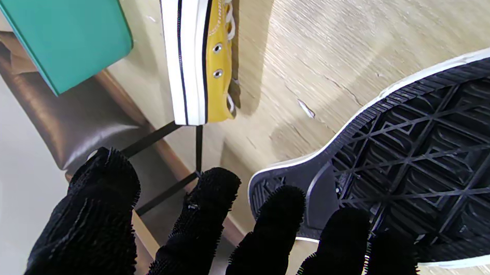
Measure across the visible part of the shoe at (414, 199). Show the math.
Real span ≈ 7.9 cm
Opposite edges: (393, 85), (426, 264)
Apparent span = √((426 - 393)² + (264 - 85)²) = 182 px
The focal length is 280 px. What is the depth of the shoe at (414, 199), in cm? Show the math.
Depth = focal length × real span / apparent span = 280 × 7.9 / 182 = 12.2 cm
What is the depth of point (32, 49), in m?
0.37
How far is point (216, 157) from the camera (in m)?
0.44
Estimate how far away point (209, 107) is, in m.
0.27
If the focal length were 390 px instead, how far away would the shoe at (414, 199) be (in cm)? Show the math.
Depth = focal length × real span / apparent span = 390 × 7.9 / 182 = 16.9 cm
